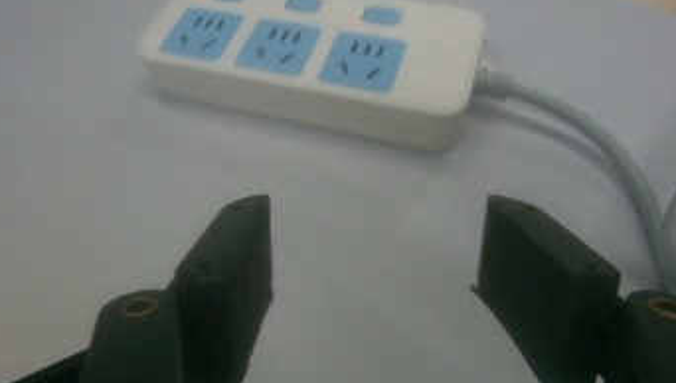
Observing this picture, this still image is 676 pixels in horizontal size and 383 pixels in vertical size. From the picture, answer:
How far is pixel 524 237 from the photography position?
0.268 ft

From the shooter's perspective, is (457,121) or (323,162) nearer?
(457,121)

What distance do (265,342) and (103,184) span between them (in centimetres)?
11.6

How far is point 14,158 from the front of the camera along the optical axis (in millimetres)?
224

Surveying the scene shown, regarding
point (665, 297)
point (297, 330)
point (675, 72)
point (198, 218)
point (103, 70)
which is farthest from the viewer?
point (103, 70)

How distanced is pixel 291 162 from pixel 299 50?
5.4 cm

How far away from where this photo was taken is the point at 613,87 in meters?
0.220

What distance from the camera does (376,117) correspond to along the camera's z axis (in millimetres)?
197

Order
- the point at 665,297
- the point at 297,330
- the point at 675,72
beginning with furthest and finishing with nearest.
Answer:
the point at 675,72, the point at 297,330, the point at 665,297

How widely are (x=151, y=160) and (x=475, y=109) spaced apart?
16.6 cm

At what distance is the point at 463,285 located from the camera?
17.5 cm

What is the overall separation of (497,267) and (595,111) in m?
0.164

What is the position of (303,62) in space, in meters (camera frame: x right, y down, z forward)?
(-0.016, -0.061, 0.202)

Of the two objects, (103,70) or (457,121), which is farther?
(103,70)

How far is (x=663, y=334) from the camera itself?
0.196 feet

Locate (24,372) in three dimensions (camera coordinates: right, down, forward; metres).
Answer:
(-0.125, 0.072, 0.170)

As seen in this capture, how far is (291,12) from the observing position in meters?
0.220

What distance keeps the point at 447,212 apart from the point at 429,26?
91mm

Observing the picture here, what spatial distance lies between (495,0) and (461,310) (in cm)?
19.0

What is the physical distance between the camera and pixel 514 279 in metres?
0.085

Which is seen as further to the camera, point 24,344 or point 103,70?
point 103,70

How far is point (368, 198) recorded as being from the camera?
19.8 cm

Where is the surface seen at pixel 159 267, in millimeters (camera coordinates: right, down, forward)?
(-79, 33, 188)
